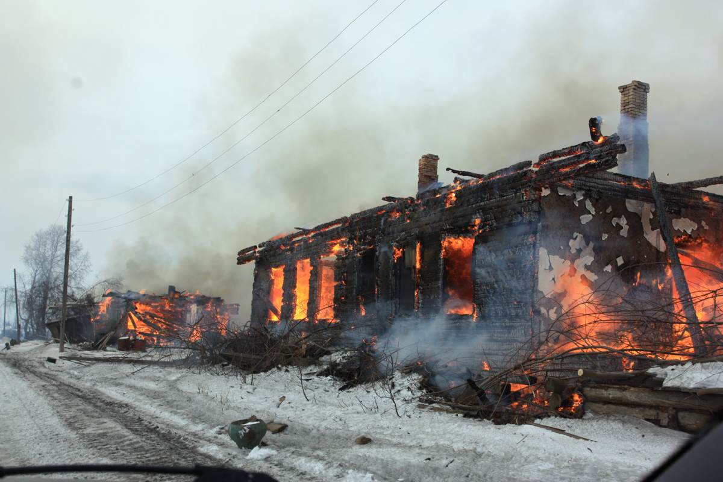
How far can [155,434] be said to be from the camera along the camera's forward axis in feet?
25.5

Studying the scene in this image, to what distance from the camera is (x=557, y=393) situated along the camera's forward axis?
8.67m

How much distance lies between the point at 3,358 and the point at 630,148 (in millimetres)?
30846

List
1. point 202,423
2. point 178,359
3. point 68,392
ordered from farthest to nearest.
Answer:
point 178,359 > point 68,392 > point 202,423

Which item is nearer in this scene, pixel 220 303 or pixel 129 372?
pixel 129 372

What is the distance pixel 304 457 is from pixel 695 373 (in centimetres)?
546

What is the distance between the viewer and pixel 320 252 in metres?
21.7

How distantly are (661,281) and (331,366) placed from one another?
9.19 meters

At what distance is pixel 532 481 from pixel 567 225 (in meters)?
8.58

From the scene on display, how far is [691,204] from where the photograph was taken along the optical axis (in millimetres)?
14891

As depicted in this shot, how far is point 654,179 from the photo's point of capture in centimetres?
1355

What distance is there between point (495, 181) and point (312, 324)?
32.2 ft

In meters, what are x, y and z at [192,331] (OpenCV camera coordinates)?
(-5.77, 3.10, 17.73)

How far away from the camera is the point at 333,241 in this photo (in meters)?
21.0

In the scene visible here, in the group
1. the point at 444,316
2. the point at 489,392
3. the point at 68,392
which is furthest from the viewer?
the point at 444,316

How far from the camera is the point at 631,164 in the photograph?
19.6m

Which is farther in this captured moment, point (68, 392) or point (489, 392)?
point (68, 392)

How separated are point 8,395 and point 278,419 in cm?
731

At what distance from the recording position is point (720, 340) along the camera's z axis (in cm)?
764

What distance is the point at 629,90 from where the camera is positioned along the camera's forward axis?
67.2 ft

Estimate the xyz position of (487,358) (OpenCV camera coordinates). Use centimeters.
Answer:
(319, 298, 1321)

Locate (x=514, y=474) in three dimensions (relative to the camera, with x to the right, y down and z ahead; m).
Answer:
(1.74, 2.66, 5.91)

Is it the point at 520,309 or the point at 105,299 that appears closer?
the point at 520,309
